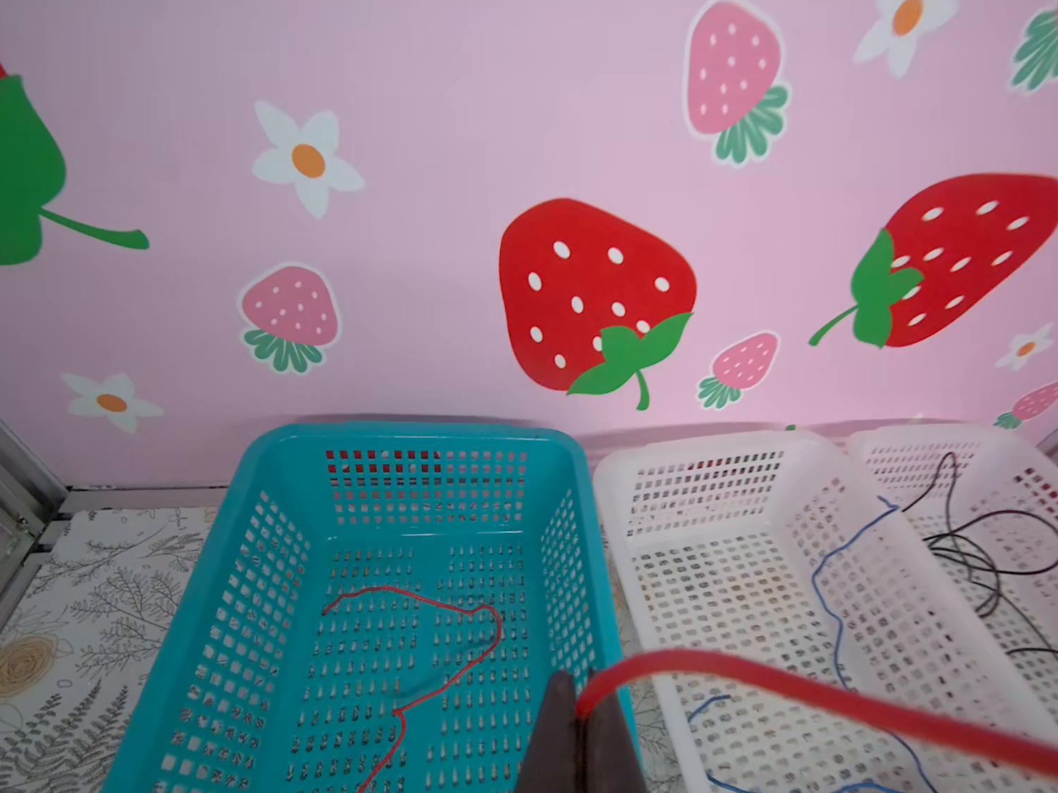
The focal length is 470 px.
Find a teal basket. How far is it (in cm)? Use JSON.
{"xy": [278, 509], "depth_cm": 36.8}
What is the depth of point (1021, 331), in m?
0.51
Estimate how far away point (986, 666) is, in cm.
34.6
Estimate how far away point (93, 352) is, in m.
0.35
